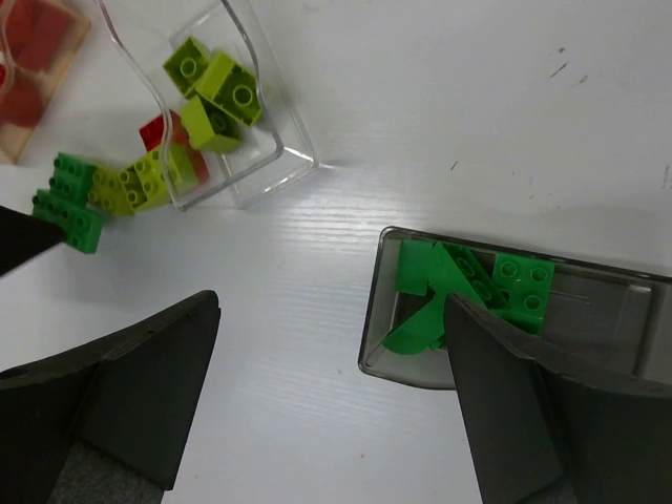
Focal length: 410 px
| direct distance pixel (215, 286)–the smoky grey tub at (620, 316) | 27.4 cm |
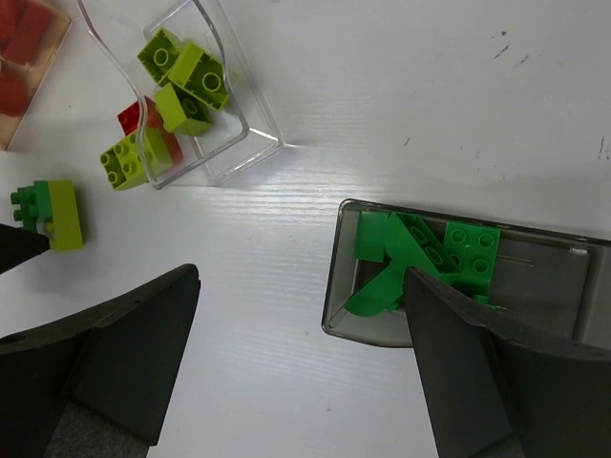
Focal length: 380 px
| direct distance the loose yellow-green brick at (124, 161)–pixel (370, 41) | 20.5 cm |
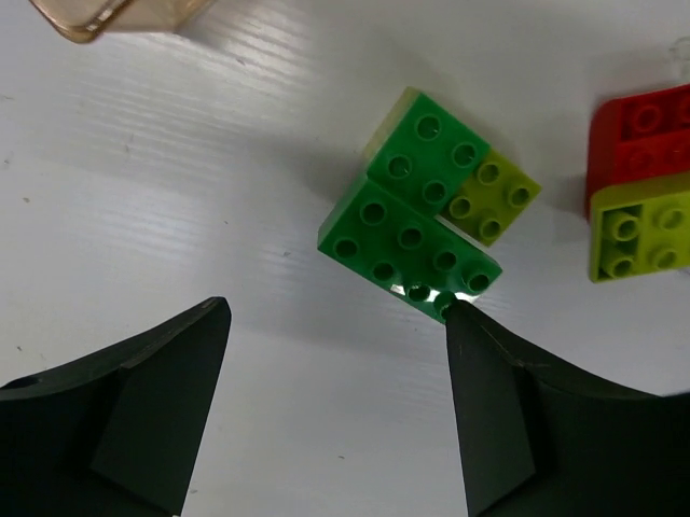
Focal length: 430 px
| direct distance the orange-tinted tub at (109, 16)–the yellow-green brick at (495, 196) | 13.5 cm |
